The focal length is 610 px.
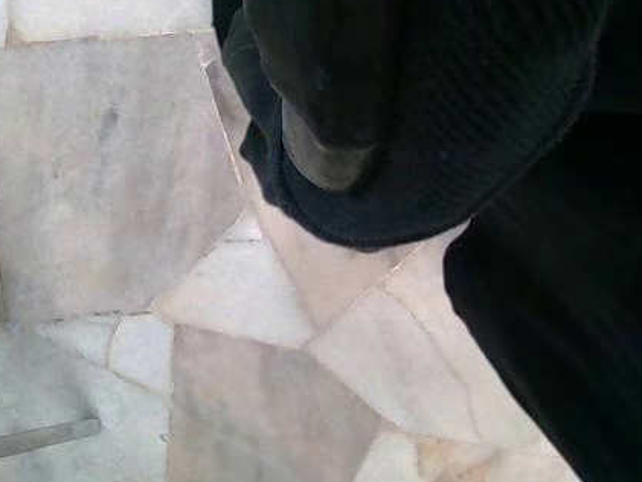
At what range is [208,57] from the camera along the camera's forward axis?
636 millimetres

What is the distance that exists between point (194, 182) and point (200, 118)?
75mm

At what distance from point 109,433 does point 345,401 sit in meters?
0.324

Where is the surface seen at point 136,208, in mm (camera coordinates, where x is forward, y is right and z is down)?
(710, -209, -39)

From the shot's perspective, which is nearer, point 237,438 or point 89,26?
point 89,26

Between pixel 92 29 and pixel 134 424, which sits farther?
pixel 134 424

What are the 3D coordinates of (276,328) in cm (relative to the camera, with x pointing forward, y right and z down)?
(77.5, -5.4, 10.9)

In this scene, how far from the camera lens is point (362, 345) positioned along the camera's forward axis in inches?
30.87

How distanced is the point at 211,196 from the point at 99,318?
223 millimetres

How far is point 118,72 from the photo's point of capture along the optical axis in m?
0.644

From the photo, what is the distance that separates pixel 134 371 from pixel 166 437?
0.360ft

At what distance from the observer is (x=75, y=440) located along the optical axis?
2.660 ft

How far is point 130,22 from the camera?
2.044ft

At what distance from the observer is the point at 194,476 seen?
2.856 feet

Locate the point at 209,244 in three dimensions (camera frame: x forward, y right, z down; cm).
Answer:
(72.8, -12.9, 0.3)

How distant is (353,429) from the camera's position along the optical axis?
2.732 feet

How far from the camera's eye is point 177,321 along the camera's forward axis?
77.4cm

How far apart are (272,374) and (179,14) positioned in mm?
450

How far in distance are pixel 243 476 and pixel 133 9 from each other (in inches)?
24.36

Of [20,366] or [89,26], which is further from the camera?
[20,366]

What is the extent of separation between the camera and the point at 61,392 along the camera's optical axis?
82.8 cm
